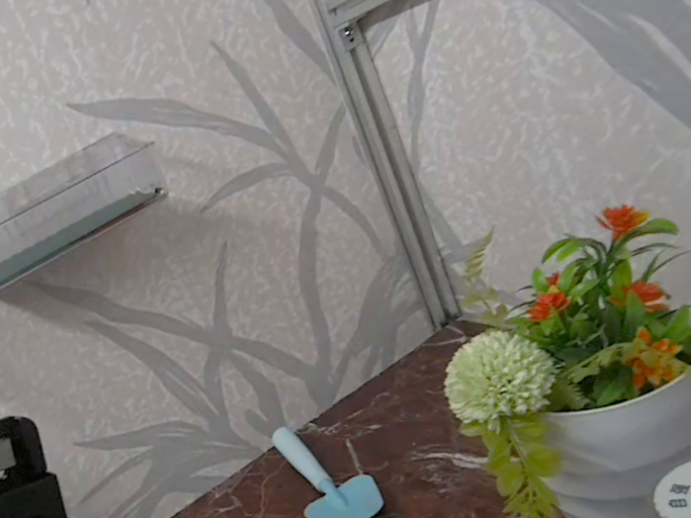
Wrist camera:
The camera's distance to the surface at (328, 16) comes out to 89.0 cm.
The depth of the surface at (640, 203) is 73.6 cm.
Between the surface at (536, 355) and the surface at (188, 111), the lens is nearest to the surface at (536, 355).
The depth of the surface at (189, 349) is 82.9 cm.
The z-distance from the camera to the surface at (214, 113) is 83.5 cm.
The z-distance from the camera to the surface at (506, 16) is 75.3 cm.
